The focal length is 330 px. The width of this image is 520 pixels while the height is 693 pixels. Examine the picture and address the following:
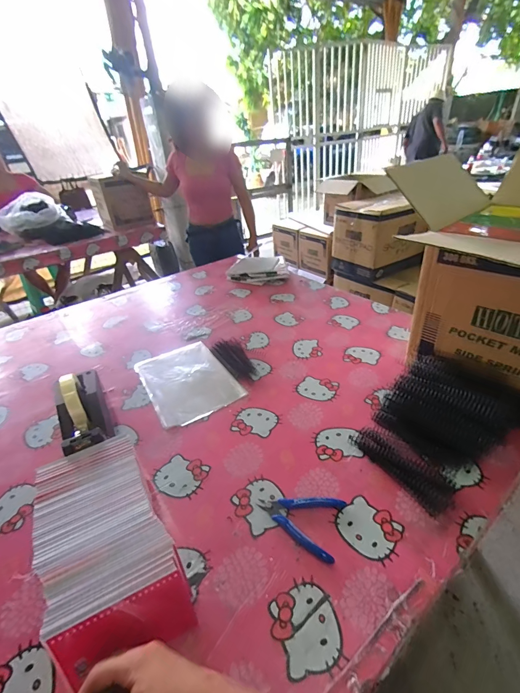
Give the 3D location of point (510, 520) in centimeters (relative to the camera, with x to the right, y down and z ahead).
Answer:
(96.3, 67.3, 126.4)

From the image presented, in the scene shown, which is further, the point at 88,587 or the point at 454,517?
the point at 454,517

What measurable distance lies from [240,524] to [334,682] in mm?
192

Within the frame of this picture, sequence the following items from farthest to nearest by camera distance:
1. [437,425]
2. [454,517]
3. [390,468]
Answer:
[437,425] > [390,468] > [454,517]

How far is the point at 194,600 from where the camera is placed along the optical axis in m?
0.394

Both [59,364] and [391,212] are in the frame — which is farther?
[391,212]

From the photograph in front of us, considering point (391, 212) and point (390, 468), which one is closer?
point (390, 468)

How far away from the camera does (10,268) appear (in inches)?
67.49

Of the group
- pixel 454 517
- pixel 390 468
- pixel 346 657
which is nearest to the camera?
pixel 346 657

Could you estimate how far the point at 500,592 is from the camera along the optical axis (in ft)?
3.447

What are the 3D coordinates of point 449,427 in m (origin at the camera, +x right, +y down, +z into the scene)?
(0.363, 0.156, 0.630)

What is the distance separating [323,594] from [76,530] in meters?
0.308

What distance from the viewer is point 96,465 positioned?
0.477m

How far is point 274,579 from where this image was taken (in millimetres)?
406

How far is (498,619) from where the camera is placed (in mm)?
1001

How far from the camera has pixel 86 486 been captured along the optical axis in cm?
45.0

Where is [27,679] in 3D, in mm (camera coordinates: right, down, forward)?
(-246, 354, 348)

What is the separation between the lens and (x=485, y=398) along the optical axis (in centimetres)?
59.8

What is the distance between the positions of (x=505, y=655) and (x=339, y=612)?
100.8cm

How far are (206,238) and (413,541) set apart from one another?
1.819m

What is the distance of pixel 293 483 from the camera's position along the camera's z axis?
51.5cm

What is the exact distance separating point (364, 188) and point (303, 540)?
85.29 inches

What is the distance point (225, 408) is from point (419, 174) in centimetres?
59.1
